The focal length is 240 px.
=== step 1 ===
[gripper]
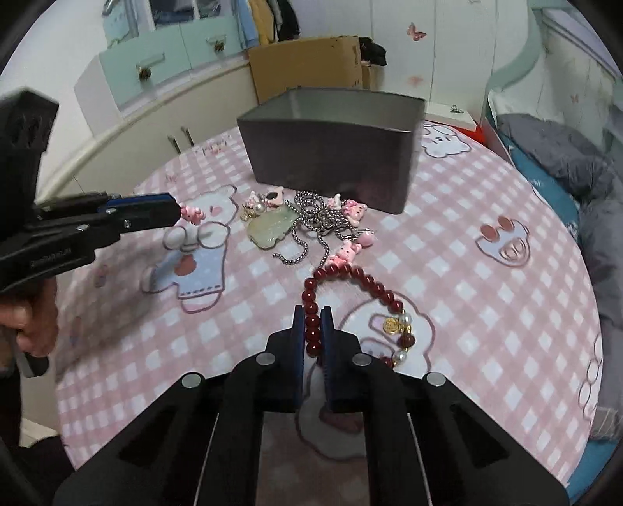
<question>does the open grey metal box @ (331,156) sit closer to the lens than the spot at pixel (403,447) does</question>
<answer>No.</answer>
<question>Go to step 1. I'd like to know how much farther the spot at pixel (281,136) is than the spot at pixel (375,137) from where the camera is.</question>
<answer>Approx. 0.033 m.</answer>
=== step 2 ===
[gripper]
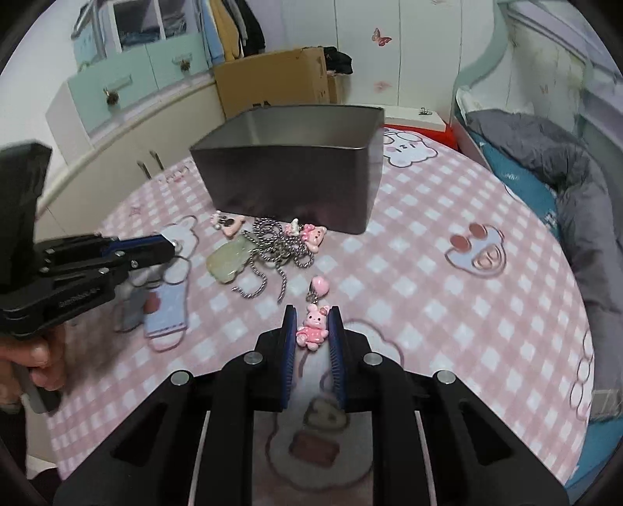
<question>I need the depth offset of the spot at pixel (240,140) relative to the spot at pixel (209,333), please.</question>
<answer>Approx. 0.086 m.</answer>
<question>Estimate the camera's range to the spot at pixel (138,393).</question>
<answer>Approx. 0.106 m.</answer>
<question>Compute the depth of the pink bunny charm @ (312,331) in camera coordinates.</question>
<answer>Approx. 0.126 m.</answer>
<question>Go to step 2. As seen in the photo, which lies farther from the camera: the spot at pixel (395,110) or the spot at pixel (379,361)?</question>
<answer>The spot at pixel (395,110).</answer>
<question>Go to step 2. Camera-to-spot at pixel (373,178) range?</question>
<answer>Approx. 0.161 m.</answer>
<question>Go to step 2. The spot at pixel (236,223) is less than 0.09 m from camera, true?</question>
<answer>No.</answer>
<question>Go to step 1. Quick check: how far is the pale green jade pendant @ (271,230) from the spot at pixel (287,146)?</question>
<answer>Approx. 0.066 m.</answer>
